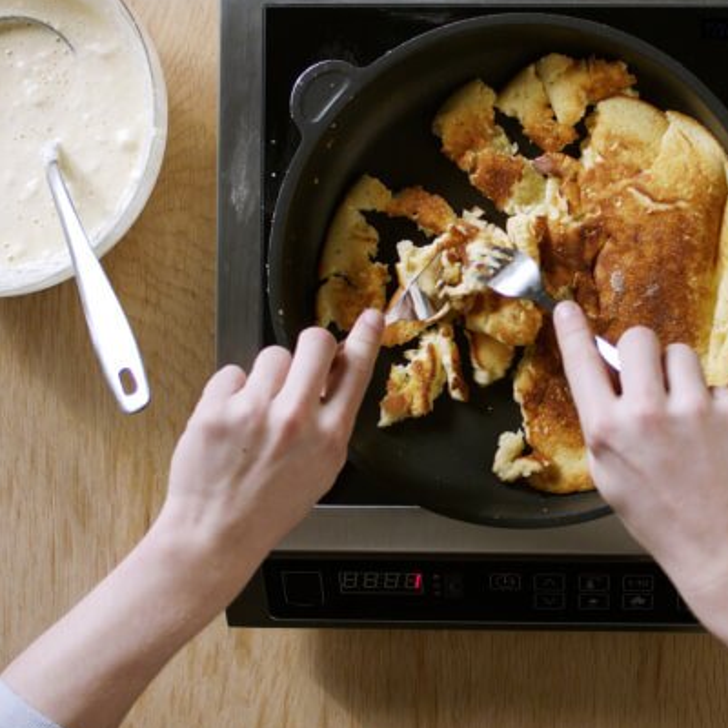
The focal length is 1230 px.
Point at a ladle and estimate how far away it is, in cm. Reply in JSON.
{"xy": [99, 299], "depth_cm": 64.3}
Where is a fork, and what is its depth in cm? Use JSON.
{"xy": [526, 286], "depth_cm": 64.0}
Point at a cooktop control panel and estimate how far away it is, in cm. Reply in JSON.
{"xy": [461, 594], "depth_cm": 67.4}
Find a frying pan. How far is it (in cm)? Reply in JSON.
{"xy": [470, 434], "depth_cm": 67.7}
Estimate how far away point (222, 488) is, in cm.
54.8
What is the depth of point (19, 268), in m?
0.678
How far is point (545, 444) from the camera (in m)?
0.666
